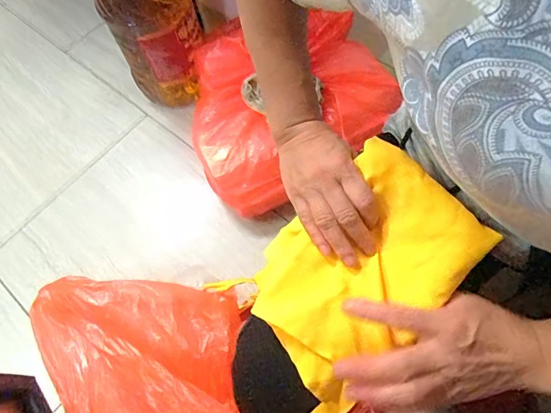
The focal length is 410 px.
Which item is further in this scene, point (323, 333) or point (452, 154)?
point (323, 333)

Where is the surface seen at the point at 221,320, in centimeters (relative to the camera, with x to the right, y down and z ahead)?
(-6.7, 14.0, 52.8)

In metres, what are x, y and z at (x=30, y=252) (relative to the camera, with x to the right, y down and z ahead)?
(-0.467, 0.085, 0.800)

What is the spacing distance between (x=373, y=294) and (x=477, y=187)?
225 millimetres

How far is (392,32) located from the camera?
23.3 centimetres

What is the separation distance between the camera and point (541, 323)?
13.29 inches

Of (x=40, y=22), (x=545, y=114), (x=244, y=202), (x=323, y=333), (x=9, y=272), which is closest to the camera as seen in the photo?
(x=545, y=114)

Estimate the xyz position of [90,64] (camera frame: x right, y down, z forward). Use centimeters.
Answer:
(-45.1, -34.7, 98.5)

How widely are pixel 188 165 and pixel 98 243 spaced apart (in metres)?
0.230

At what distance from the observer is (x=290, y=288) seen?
1.288 ft

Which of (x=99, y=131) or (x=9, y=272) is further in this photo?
(x=99, y=131)

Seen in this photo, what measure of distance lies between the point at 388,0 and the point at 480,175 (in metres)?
0.111

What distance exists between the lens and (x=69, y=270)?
791 mm

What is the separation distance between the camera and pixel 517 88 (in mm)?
193

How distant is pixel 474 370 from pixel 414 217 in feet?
0.409

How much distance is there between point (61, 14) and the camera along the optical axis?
43.95 inches

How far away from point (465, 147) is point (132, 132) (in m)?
0.772

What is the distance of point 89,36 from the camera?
105.5 cm

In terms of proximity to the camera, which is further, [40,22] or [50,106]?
[40,22]

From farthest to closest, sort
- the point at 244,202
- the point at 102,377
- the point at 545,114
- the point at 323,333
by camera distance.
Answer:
the point at 244,202
the point at 102,377
the point at 323,333
the point at 545,114

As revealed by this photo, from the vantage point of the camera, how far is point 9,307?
782mm

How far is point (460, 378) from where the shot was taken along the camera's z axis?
332 millimetres

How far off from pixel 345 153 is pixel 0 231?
74.5 centimetres
